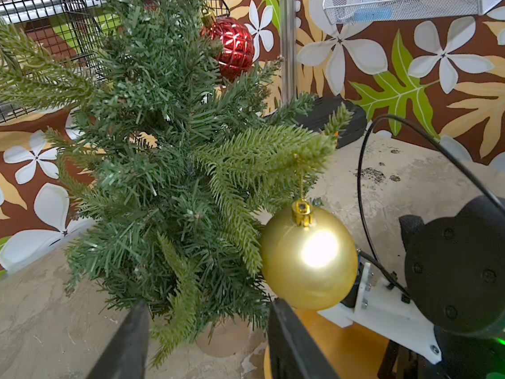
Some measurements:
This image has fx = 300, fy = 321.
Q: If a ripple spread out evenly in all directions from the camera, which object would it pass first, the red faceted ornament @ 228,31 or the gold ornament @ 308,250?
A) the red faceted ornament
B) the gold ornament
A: B) the gold ornament
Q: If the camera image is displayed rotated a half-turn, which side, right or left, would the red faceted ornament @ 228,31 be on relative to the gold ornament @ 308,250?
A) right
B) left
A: A) right
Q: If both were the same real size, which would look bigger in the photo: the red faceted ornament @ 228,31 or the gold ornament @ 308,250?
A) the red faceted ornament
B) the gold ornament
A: B) the gold ornament
